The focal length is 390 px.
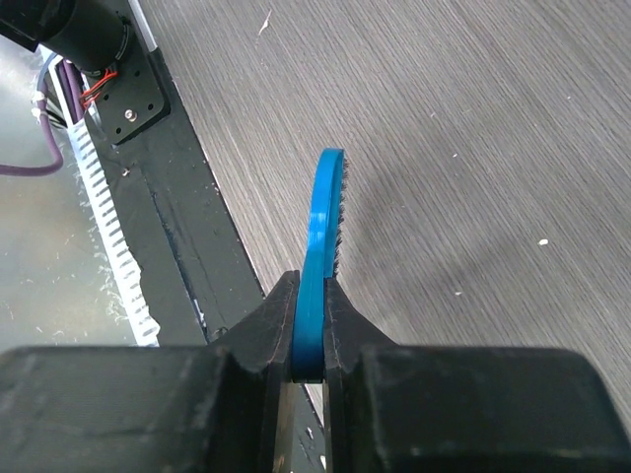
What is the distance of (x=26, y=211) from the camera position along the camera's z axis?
1.298 ft

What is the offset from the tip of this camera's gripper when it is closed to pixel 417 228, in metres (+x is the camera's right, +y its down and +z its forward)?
(0.073, -0.024, 0.121)

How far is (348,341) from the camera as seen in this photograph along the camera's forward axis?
0.268 ft

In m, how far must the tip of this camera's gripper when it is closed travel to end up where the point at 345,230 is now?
0.141

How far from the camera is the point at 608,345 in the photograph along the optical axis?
22.6 cm

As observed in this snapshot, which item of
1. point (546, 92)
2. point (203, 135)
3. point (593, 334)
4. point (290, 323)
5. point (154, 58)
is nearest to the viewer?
point (290, 323)

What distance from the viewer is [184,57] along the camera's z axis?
1.164 feet

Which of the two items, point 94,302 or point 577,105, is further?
point 94,302

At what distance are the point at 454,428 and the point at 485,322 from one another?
0.243 m

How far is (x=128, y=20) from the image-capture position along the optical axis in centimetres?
36.9

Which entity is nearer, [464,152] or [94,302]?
[464,152]

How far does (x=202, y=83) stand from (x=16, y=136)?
0.240 meters

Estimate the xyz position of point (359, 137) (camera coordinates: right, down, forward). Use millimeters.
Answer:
(32, -74, 291)

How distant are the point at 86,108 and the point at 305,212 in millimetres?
256

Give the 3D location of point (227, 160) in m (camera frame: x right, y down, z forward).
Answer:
(-0.076, -0.064, 0.327)

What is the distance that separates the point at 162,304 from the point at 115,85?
0.215 meters

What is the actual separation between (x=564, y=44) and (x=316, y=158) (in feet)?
0.600

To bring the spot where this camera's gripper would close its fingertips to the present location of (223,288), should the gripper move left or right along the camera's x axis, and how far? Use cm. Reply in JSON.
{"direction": "left", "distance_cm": 7.3}

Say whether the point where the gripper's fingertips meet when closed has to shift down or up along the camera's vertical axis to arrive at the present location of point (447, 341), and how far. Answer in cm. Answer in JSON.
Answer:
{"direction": "down", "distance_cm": 5.2}

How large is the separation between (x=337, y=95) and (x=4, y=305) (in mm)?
391

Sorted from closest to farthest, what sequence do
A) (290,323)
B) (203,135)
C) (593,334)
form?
(290,323)
(593,334)
(203,135)

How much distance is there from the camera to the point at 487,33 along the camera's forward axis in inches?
10.60

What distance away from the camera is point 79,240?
0.367 meters

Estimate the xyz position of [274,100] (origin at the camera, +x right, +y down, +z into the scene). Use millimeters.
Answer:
(-35, -113, 319)

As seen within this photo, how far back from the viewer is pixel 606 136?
23.9 cm

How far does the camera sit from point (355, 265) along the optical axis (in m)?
0.281

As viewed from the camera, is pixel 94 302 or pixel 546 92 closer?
pixel 546 92
